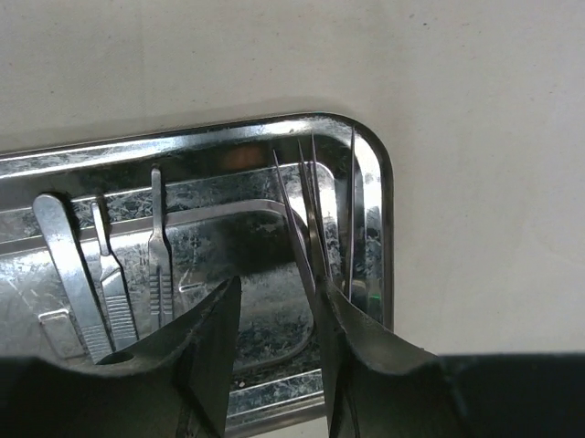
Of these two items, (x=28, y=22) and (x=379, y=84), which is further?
(x=379, y=84)

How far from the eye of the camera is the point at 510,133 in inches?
6.50

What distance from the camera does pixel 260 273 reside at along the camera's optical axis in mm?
165

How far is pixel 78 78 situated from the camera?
0.402 ft

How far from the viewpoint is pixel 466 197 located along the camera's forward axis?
0.567 ft

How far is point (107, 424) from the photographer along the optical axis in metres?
0.04

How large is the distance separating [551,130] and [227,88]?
6.01 inches

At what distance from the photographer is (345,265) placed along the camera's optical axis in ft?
0.56

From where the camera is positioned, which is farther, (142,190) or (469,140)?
(469,140)

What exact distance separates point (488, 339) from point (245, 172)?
0.18 metres

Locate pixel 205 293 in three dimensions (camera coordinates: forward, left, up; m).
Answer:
(0.163, 0.043, -0.033)

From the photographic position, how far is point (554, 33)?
151 millimetres

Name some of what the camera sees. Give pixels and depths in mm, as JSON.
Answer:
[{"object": "tray tweezers", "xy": [315, 242], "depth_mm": 165}]

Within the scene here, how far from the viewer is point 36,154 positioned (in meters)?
0.13

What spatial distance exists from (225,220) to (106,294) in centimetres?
6.1

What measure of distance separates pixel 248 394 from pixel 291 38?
173mm

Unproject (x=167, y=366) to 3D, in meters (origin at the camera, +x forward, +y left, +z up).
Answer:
(0.063, 0.023, -0.026)

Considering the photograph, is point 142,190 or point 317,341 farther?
point 317,341
